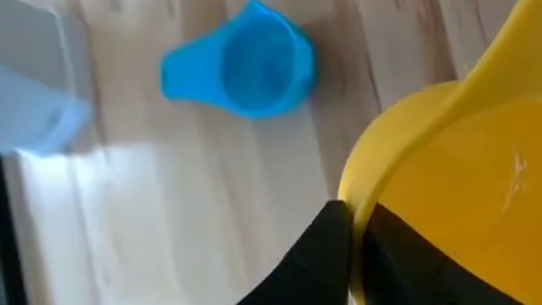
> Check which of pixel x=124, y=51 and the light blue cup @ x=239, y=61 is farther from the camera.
pixel x=124, y=51
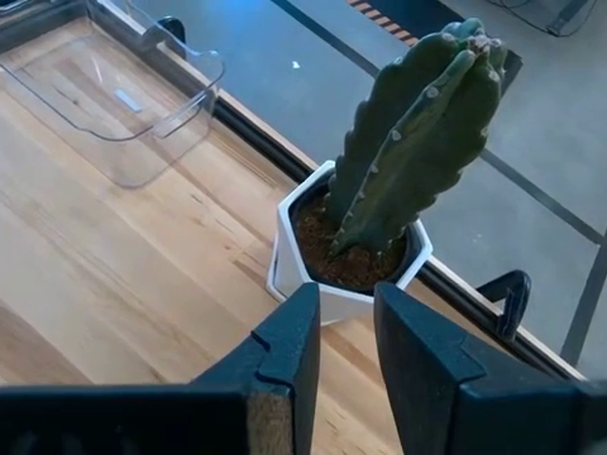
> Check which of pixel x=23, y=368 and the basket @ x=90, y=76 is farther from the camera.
basket @ x=90, y=76
